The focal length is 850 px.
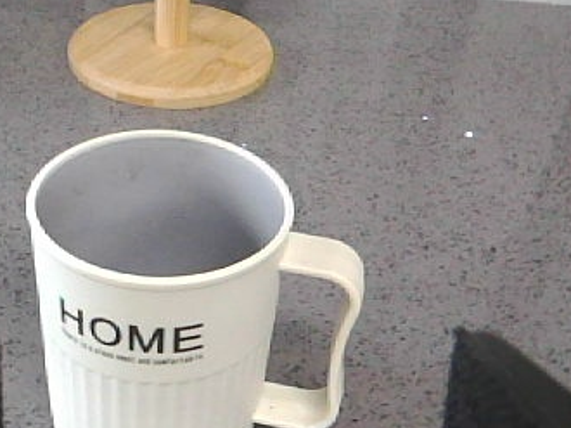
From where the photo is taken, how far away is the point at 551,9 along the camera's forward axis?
66.2 centimetres

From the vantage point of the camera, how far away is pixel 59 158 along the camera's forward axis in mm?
278

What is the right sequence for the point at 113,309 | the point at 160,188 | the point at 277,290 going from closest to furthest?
the point at 113,309
the point at 277,290
the point at 160,188

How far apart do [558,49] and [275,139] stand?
0.241 m

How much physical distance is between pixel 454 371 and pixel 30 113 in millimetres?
413

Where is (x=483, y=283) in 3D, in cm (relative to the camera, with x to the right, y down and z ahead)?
(9.1, 3.2, 40.2)

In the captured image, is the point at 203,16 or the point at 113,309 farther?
the point at 203,16

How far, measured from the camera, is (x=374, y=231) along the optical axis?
42.6 cm

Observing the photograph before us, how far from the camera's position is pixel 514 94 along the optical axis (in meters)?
0.553

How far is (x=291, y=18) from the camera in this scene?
24.33 inches

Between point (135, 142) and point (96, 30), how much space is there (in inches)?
11.02

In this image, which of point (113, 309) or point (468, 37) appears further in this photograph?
point (468, 37)

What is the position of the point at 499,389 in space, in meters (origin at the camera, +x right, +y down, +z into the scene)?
(0.024, 0.020, 0.100)

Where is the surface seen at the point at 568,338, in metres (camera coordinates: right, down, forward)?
(0.120, 0.053, 0.378)

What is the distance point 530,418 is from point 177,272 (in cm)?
24.3

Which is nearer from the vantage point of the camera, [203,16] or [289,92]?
[289,92]

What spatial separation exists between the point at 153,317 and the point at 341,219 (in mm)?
202

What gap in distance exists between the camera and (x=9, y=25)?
1.878 ft

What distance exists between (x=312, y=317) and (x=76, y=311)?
14.4 centimetres

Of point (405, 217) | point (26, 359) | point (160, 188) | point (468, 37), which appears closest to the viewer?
point (160, 188)

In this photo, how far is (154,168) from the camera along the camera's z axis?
30.3cm

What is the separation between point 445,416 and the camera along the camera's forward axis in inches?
4.69

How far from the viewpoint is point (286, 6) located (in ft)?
2.080
